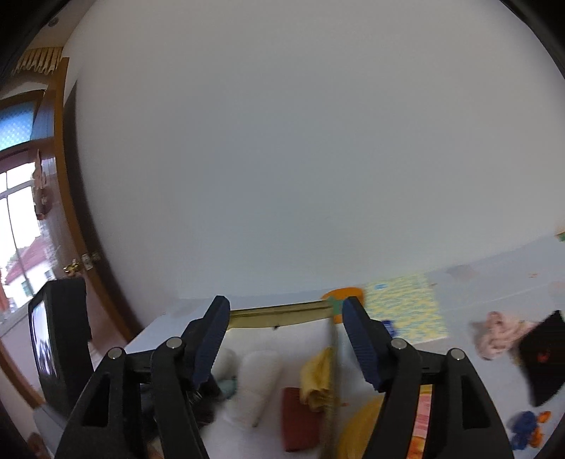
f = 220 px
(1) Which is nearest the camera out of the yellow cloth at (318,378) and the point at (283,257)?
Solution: The yellow cloth at (318,378).
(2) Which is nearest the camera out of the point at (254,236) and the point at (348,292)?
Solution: The point at (348,292).
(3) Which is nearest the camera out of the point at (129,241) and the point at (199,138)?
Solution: The point at (199,138).
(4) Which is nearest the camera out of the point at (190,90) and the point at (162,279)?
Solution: The point at (190,90).
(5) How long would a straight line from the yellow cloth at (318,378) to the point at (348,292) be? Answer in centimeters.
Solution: 21.6cm.
